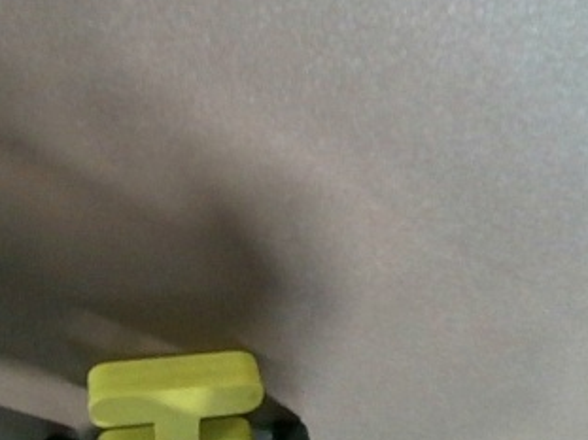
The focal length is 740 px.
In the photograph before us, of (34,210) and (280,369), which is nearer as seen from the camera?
(34,210)

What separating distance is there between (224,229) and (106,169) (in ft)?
0.074

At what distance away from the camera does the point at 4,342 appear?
12.2cm

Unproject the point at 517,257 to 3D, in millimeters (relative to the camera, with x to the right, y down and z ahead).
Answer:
(40, 7, 138)

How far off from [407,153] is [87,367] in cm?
6.8

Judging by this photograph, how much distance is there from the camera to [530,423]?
17.5cm

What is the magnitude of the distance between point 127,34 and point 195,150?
0.021 meters

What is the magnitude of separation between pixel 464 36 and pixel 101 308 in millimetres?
72

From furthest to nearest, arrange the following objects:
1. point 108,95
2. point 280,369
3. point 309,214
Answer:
point 280,369, point 309,214, point 108,95

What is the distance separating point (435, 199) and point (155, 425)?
65mm

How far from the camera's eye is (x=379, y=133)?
11.3 cm

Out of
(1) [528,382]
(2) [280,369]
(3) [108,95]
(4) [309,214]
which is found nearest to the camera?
(3) [108,95]

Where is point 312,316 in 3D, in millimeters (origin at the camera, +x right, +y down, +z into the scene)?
(3, 18, 136)

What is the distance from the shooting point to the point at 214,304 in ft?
0.421

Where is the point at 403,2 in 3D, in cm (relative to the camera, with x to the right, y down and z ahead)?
(1.5, -2.9, 10.0)

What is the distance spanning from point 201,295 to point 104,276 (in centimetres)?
1.7

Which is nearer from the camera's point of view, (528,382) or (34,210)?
(34,210)

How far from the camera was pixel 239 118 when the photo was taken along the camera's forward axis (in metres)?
0.105

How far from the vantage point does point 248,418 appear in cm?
15.0

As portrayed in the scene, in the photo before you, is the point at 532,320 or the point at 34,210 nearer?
the point at 34,210

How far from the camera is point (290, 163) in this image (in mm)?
113

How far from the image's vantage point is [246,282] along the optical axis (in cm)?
12.7

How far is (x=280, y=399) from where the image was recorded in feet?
0.489
